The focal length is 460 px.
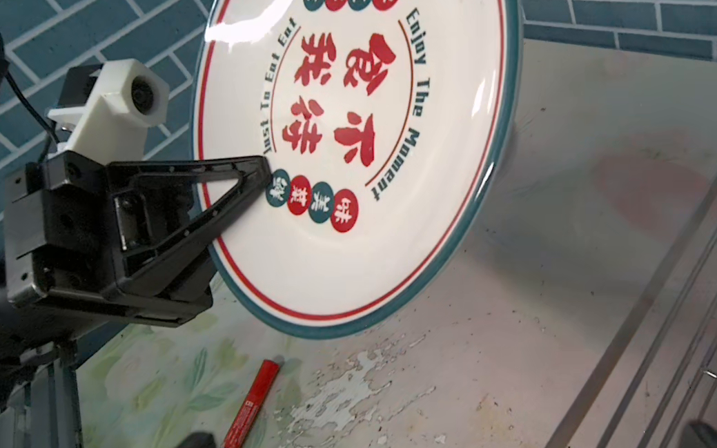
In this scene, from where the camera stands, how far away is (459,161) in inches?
6.46

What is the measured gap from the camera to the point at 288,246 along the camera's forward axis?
0.776 ft

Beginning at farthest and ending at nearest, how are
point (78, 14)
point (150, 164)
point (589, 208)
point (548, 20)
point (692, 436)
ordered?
point (548, 20)
point (78, 14)
point (589, 208)
point (150, 164)
point (692, 436)

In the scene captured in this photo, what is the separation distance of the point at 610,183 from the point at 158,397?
1.643 feet

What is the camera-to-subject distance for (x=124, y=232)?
252 millimetres

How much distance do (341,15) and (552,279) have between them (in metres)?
0.274

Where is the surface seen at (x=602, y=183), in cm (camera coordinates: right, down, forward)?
(23.6, -3.6, 41.4)

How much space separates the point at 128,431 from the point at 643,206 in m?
0.539

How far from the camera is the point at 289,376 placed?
466 mm

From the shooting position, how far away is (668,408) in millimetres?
279

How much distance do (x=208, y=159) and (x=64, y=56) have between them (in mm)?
424

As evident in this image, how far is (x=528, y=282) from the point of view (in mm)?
390

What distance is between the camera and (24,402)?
0.660 metres

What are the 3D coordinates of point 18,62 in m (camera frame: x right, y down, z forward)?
(-0.355, -0.166, 0.562)

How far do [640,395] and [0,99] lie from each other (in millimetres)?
667

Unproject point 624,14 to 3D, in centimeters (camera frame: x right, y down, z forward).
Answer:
(33.6, -24.6, 51.9)

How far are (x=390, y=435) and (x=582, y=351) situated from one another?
158 mm

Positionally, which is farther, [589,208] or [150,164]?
[589,208]

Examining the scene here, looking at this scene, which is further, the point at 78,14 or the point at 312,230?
the point at 78,14

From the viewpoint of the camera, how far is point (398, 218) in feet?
0.629

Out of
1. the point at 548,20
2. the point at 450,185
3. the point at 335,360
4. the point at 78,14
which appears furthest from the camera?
the point at 548,20

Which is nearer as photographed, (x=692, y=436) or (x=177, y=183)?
(x=692, y=436)

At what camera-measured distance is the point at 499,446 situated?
323 millimetres
